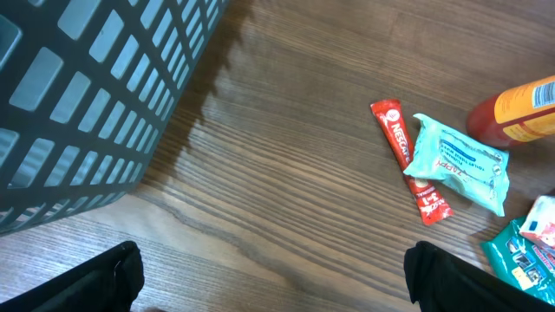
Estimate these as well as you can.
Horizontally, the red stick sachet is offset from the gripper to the right.
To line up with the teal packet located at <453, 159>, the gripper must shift right.
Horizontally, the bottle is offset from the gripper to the right.
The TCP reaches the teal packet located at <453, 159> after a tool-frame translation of 19.0 cm right, 6.4 cm down and 20.0 cm forward.
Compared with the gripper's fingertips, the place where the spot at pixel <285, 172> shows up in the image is higher.
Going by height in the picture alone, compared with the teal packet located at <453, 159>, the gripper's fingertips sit lower.
